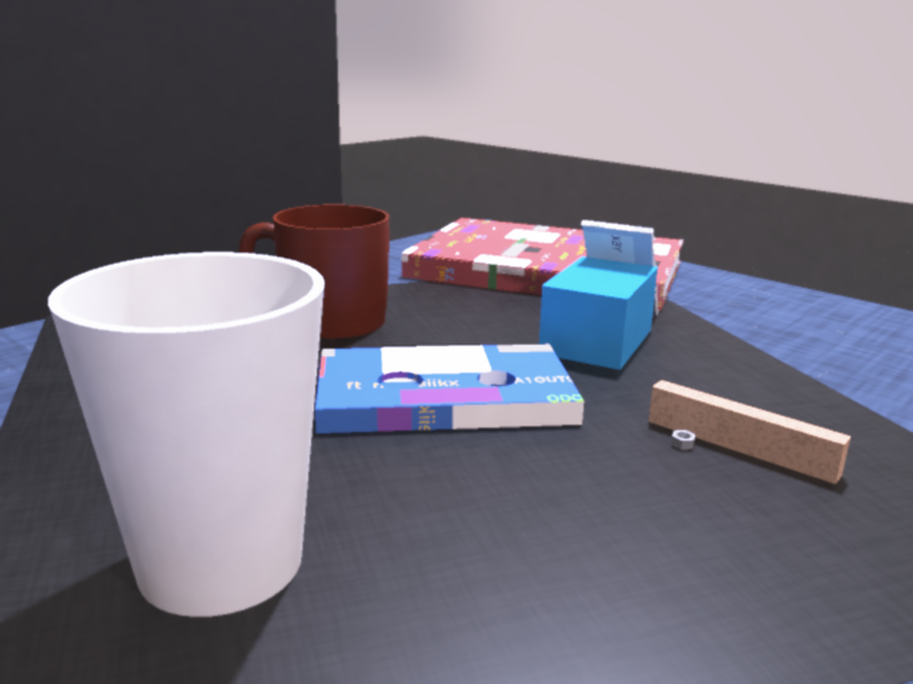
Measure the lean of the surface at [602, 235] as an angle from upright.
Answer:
34 degrees
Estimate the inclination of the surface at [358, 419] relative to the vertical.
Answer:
0 degrees
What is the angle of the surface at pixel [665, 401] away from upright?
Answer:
0 degrees
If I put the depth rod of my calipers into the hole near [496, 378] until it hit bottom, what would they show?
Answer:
0.3 inches
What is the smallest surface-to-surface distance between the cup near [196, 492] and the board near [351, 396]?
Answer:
2.8 inches
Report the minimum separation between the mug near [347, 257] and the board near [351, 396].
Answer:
1.9 inches
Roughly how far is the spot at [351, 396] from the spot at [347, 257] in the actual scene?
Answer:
4.7 inches
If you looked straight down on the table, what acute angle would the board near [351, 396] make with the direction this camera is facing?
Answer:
83 degrees
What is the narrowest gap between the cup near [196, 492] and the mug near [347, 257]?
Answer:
7.2 inches
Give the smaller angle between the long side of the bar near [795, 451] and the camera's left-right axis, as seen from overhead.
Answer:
40 degrees
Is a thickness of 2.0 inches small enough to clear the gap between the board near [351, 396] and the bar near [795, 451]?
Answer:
nope
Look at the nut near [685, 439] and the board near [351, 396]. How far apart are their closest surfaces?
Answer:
1.7 inches
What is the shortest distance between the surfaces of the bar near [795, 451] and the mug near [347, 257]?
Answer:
7.4 inches
